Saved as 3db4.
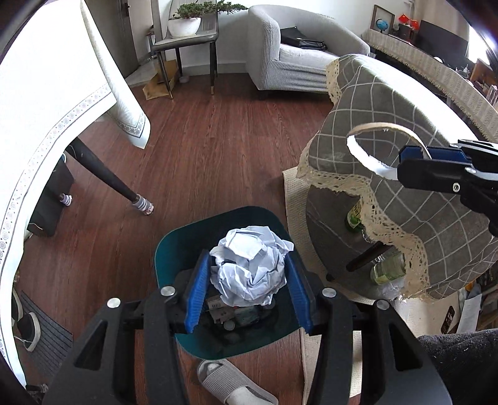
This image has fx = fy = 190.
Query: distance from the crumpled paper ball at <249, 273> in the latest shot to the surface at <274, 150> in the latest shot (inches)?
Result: approximately 30.8 inches
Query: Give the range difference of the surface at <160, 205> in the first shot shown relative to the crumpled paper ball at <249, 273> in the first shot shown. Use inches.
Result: approximately 21.9 inches
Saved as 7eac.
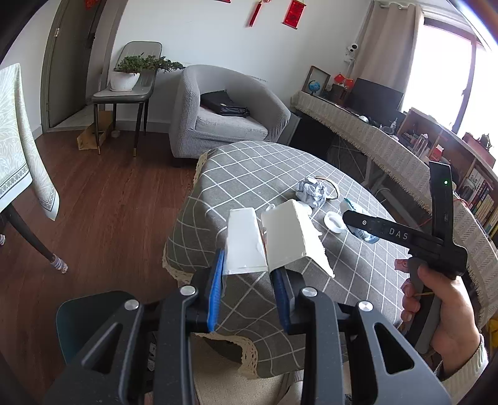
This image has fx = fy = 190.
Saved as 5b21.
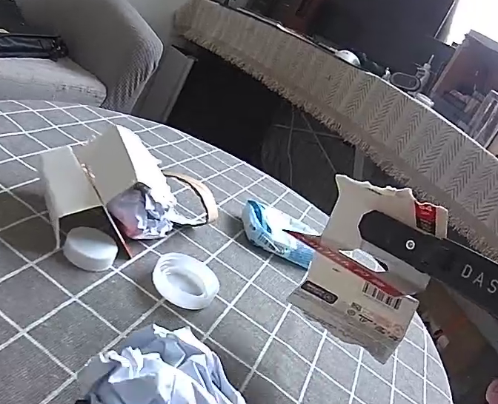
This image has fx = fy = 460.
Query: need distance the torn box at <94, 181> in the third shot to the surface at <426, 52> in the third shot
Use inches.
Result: approximately 53.0 inches
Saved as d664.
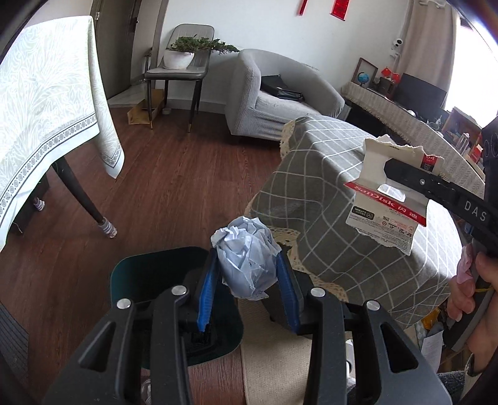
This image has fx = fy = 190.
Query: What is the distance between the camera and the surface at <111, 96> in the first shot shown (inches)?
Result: approximately 9.7 inches
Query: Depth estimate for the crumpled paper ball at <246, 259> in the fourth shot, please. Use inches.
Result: approximately 4.1 inches
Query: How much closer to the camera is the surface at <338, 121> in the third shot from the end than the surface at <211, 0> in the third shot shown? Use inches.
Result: 21.2 inches
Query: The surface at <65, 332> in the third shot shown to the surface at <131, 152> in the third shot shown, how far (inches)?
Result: approximately 4.6 inches
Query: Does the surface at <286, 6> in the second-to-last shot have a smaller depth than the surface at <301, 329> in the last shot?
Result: no
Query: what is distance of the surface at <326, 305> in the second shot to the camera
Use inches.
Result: approximately 2.6 inches
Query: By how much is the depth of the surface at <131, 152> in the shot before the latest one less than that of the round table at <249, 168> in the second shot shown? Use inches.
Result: 2.8 inches
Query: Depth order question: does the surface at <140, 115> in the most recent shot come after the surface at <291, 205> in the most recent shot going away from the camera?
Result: yes
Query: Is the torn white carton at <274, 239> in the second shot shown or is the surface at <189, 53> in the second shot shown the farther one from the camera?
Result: the surface at <189, 53> in the second shot shown
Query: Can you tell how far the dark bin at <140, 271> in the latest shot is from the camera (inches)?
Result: approximately 13.7 inches
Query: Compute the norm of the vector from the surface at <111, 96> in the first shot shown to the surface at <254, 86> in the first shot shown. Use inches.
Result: approximately 47.3 inches
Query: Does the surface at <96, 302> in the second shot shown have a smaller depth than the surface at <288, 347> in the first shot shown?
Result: yes
